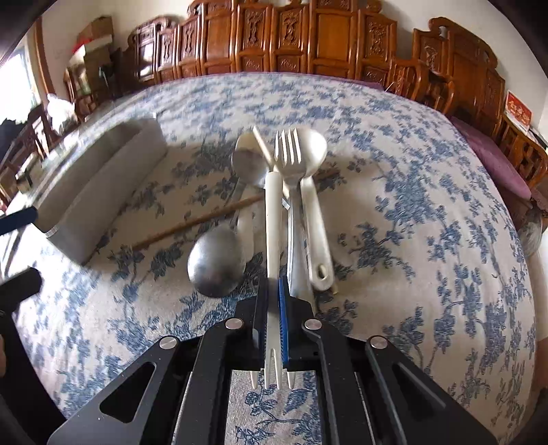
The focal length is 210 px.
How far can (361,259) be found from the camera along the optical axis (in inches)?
5.84

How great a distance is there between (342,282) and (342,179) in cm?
11.0

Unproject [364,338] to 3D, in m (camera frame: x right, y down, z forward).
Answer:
(0.059, 0.069, 0.114)

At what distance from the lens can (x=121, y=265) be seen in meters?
0.151

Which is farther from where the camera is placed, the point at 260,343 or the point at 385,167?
the point at 385,167

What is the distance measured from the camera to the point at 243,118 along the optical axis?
0.297m

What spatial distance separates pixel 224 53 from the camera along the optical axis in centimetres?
93.9

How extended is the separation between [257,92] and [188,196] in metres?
0.331

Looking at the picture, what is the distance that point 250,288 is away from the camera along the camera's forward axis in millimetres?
140

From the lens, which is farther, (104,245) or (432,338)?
(104,245)

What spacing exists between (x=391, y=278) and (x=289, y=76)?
0.585 m

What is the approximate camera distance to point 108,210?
17.1 cm

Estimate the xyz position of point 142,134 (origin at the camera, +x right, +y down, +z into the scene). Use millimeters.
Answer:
(-152, -113, 194)

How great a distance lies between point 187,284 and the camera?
14.1 centimetres

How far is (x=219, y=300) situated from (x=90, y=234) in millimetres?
152

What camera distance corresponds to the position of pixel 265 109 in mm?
317

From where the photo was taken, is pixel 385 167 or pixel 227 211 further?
pixel 385 167

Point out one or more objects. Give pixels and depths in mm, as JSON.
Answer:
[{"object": "steel fork", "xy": [289, 154], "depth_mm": 191}, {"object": "white spoon", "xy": [313, 205], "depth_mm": 162}, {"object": "brown chopstick", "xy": [202, 220], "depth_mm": 176}, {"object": "white fork", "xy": [273, 219], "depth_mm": 136}]
